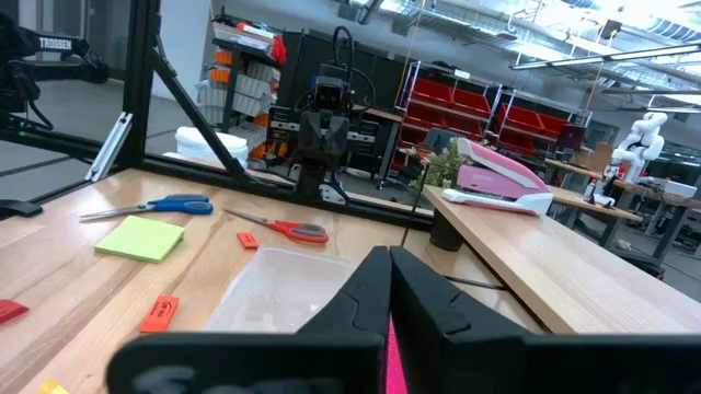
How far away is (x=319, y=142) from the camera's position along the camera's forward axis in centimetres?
54.4

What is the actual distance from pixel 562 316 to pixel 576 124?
497.6 centimetres

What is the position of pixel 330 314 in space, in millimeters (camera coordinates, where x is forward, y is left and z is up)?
(64, 4, -21)

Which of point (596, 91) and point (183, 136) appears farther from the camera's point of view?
point (596, 91)

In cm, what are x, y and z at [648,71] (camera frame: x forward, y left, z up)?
(422.5, -358.6, 152.1)

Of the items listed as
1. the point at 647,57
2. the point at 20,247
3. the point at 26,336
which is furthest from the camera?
the point at 647,57

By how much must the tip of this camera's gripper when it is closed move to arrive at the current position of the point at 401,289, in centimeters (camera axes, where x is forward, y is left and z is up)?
(-2.6, -0.1, -0.3)

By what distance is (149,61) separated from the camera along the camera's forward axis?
2.148 feet

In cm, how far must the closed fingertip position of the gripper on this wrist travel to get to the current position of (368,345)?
7.5

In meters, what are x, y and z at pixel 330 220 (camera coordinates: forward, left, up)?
(0.714, 0.043, -0.046)

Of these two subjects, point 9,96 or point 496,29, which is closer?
point 9,96

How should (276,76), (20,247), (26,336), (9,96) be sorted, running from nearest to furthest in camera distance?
1. (26,336)
2. (20,247)
3. (9,96)
4. (276,76)

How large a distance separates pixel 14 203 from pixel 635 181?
3.70m

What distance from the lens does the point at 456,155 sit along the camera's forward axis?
67.5 centimetres

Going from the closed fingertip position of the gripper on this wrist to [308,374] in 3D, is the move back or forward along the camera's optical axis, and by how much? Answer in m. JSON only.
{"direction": "back", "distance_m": 0.074}

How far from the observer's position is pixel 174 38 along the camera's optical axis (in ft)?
11.50

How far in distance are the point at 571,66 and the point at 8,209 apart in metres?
5.39

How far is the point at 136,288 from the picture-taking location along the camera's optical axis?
37.5cm

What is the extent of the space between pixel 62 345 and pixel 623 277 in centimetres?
50.6

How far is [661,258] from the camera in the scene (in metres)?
3.01

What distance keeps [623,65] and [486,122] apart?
177.2 cm

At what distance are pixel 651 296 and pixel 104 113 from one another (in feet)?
13.76

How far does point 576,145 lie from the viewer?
3840 millimetres

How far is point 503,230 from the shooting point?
39.4 centimetres

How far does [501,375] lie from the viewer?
0.04 m

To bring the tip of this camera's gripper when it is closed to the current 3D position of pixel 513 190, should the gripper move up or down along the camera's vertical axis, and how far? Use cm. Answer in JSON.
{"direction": "up", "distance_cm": 2.8}

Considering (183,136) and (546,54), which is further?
(546,54)
